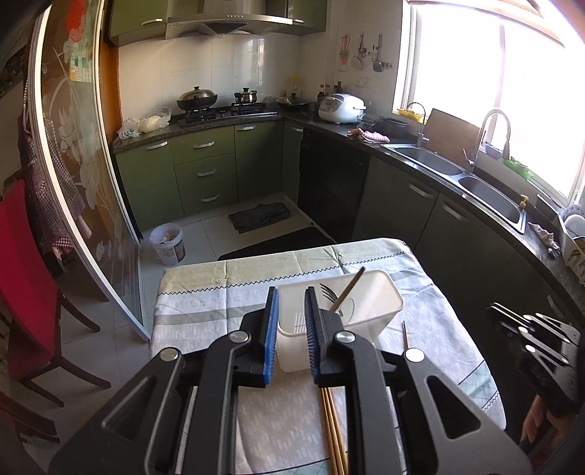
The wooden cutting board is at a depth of 39.1 in.
